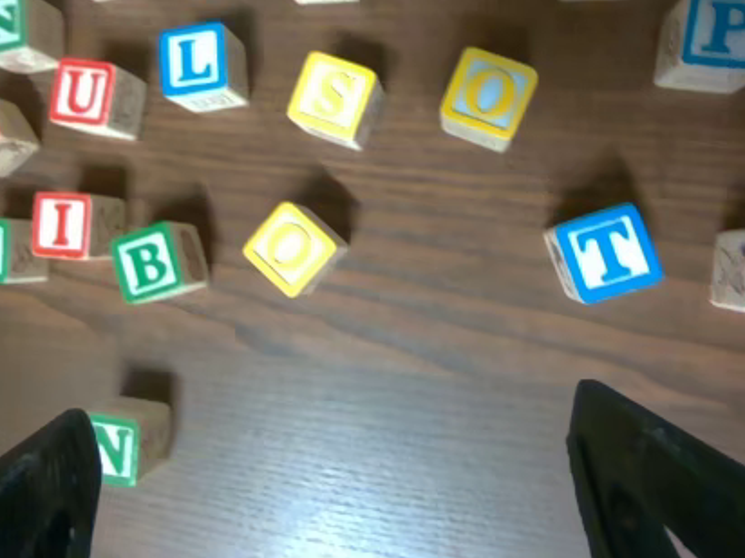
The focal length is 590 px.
Operator: To protect a centred gripper from the green-faced block at (x=160, y=255), on which side should a bumper pad go, right or left?
Robot: Left.
Operator: In Hebrew reading order, which of the yellow-lettered cube at (x=492, y=82) or the green-faced block at (x=160, y=255) would be read first?
Robot: The yellow-lettered cube.
Operator: If the robot was trying to centre the yellow-lettered cube at (x=492, y=82), did its aim overshoot to the left?
Robot: Yes.
